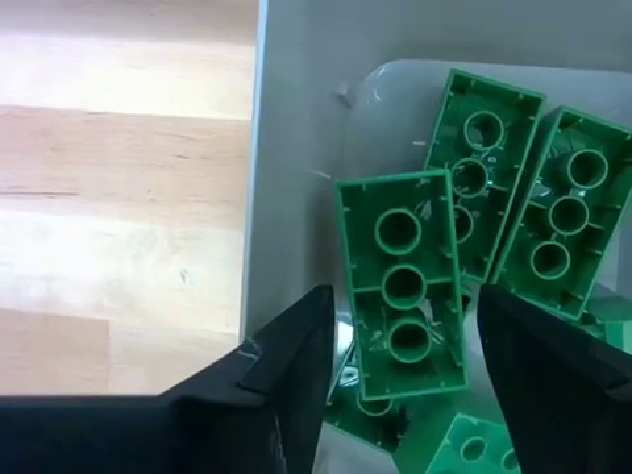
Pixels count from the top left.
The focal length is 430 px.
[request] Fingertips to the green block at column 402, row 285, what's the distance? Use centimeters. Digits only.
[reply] 1
